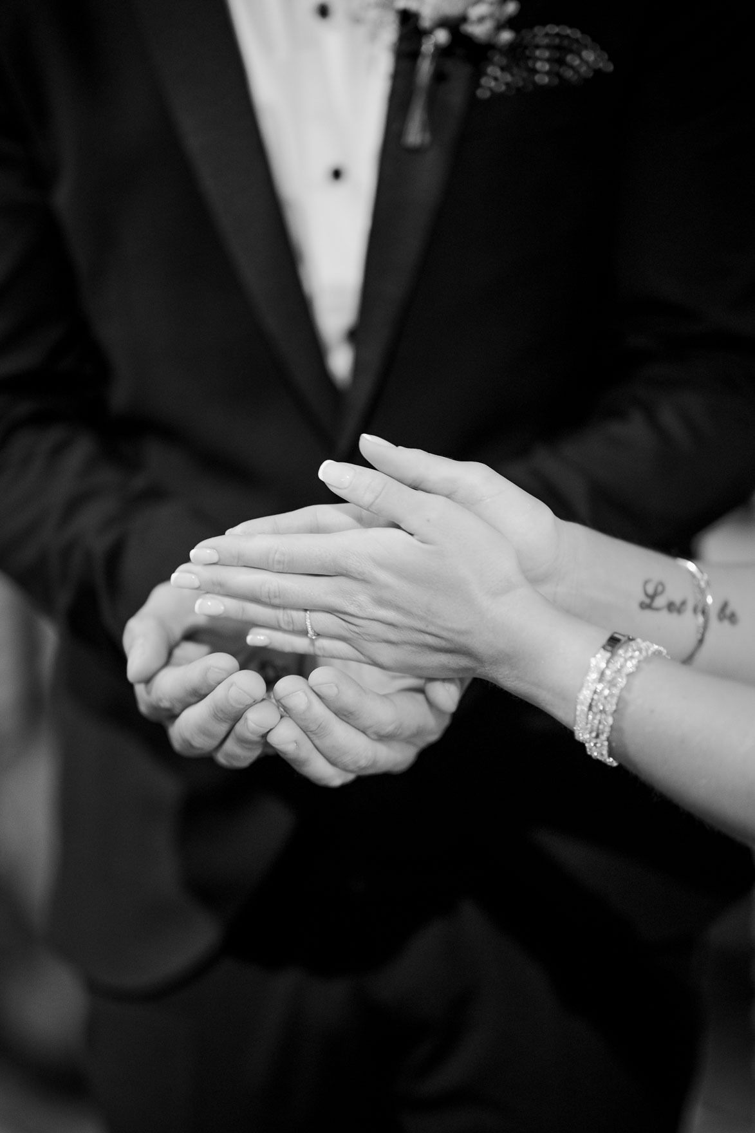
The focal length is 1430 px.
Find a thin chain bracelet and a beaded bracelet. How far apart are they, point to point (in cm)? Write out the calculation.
Thin chain bracelet: pixel (698, 605), depth ≈ 77.1 cm
Beaded bracelet: pixel (607, 691), depth ≈ 67.4 cm
Difference in the image plane ≈ 7.5 cm
Depth difference = 77.1 − 67.4 = 9.7 cm
Distance = √(difference in the image plane² + depth difference²) = √(7.5² + 9.7²) = 12.3 cm
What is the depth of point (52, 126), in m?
0.796
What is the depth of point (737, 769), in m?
0.655
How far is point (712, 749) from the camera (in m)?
0.659
